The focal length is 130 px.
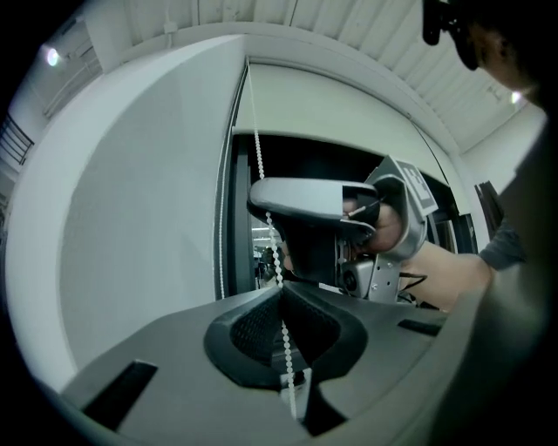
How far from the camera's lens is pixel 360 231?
9.9 centimetres

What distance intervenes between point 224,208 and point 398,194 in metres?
0.257

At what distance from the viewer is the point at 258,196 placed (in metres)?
0.099

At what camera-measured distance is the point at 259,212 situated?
10.3 centimetres

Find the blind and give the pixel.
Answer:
[349,105]

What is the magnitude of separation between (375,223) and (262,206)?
98mm

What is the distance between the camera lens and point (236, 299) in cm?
7.7

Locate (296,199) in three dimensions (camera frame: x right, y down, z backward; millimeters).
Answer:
(14, -18, -96)

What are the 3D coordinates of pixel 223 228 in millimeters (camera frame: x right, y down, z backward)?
(-100, 11, -228)

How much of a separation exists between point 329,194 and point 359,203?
0.094 ft

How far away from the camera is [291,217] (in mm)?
99

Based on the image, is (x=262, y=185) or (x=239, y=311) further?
(x=262, y=185)

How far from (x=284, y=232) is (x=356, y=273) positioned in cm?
7.6

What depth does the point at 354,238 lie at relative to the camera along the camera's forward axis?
0.110 metres

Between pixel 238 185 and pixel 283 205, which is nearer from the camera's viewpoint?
pixel 283 205

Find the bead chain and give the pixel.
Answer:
(279, 280)

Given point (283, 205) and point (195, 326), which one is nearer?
point (195, 326)

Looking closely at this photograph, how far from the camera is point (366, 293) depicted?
10.0 centimetres

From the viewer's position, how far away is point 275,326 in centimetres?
9.0
